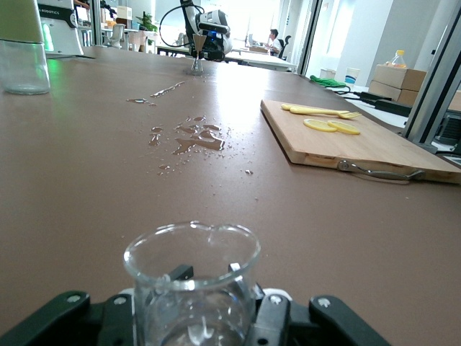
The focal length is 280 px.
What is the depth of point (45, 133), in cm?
33.5
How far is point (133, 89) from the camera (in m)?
0.64
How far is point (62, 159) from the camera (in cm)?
28.1
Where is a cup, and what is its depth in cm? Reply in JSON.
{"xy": [204, 306], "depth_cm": 11.2}
